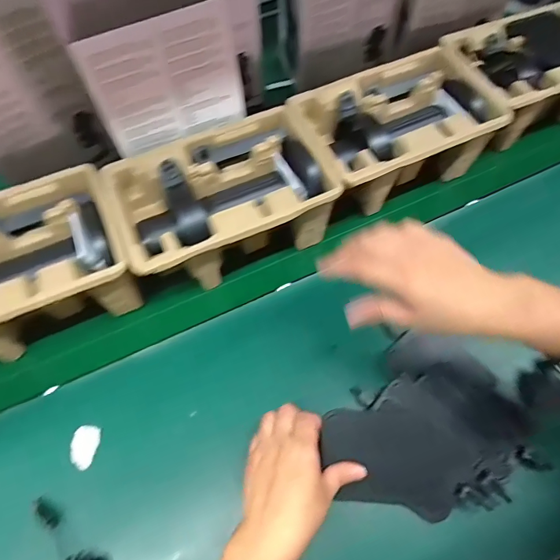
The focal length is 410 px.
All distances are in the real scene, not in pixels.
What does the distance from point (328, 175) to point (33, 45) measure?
1.114ft

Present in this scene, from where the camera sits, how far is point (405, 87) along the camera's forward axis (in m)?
0.53

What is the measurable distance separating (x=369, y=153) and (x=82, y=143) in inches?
14.52

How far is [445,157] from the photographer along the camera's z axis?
54.4 centimetres

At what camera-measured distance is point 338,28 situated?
563mm

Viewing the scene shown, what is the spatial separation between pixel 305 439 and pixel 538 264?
92.9cm

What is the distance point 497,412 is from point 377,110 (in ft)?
1.20

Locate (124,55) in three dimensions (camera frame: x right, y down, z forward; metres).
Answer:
(-0.144, -0.208, 0.383)

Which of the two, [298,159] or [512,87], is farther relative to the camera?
[512,87]

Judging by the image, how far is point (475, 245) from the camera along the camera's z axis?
1212 mm

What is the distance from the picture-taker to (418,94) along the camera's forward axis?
531 mm

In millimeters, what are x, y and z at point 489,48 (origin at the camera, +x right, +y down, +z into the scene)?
(292, -323, 576)

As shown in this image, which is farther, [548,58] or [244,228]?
[548,58]

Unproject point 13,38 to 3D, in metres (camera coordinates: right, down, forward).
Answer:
(-0.269, -0.244, 0.417)

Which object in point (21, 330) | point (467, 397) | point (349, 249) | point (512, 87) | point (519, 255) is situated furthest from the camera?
point (519, 255)

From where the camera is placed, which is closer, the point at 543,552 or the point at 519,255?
the point at 543,552

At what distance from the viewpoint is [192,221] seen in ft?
1.39

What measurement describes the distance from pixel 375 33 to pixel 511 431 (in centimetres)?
55.2

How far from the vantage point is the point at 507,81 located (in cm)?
53.9

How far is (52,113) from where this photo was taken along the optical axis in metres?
0.49

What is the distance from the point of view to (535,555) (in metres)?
0.38

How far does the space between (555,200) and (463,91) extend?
1.638 ft

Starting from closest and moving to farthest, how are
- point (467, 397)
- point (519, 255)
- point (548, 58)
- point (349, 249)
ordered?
point (349, 249), point (467, 397), point (548, 58), point (519, 255)
